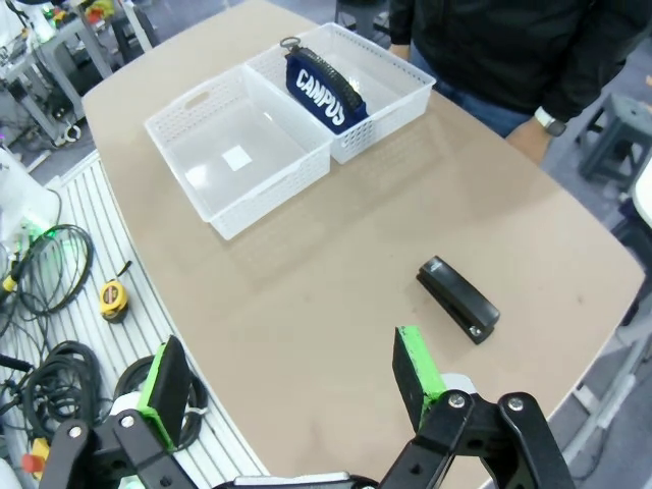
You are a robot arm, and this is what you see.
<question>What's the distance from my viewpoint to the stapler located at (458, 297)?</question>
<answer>roughly 408mm</answer>
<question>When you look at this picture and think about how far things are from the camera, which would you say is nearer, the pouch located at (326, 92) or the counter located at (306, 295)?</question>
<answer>the counter</answer>
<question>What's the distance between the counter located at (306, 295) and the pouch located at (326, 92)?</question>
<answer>roughly 350mm</answer>
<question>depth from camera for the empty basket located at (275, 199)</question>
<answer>roughly 521mm</answer>
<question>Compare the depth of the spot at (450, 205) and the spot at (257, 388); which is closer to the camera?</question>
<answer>the spot at (257, 388)</answer>
